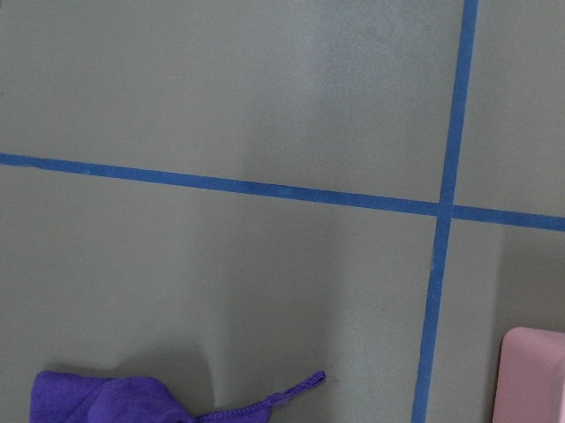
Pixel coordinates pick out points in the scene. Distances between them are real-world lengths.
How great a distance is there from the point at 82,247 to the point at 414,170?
272 millimetres

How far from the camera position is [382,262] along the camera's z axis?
11.93 inches

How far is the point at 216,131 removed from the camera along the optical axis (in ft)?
1.058

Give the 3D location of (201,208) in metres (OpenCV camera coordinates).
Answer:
(-0.065, -0.001, 0.323)

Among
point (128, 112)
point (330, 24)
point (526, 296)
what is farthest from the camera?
point (128, 112)

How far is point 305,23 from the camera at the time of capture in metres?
0.314

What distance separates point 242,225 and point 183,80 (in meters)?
0.126

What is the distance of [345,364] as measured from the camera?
0.305 m

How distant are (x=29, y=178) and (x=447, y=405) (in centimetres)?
37.7

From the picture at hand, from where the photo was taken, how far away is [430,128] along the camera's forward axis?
30.0 centimetres

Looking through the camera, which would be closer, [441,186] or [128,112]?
[441,186]

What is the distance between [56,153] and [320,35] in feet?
0.776

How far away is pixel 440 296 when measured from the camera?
11.69 inches

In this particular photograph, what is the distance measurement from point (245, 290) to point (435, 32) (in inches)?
9.47

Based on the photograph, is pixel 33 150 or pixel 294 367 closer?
pixel 294 367

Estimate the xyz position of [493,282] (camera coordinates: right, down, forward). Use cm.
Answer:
(15.1, 5.2, 29.2)

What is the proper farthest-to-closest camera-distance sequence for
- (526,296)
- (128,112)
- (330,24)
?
(128,112) > (330,24) > (526,296)

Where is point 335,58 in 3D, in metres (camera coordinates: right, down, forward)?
(0.040, -0.115, 0.310)

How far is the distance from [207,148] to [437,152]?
0.174 metres

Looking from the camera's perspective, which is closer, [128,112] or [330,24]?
[330,24]

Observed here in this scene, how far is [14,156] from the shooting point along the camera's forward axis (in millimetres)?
347

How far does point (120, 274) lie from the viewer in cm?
33.2

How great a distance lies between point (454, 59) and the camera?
11.74 inches
